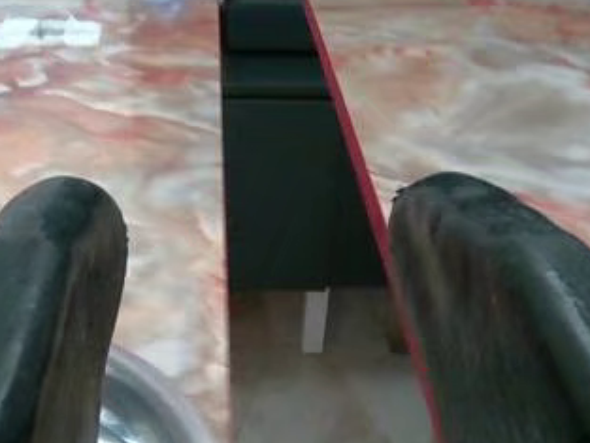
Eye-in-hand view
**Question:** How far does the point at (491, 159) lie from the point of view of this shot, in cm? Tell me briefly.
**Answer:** The point at (491, 159) appears at a camera distance of 42.0 centimetres.

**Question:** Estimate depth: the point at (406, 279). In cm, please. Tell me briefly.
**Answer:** Looking through the camera, the point at (406, 279) is about 10.0 centimetres away.

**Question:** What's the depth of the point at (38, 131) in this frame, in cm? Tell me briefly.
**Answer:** From the viewpoint of this photo, the point at (38, 131) is 44.7 centimetres away.

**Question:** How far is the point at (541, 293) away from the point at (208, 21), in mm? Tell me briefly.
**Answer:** The 3D distance between the point at (541, 293) and the point at (208, 21) comes to 720 millimetres.

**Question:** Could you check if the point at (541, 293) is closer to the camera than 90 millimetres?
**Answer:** Yes

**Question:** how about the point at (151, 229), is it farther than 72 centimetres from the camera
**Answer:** No

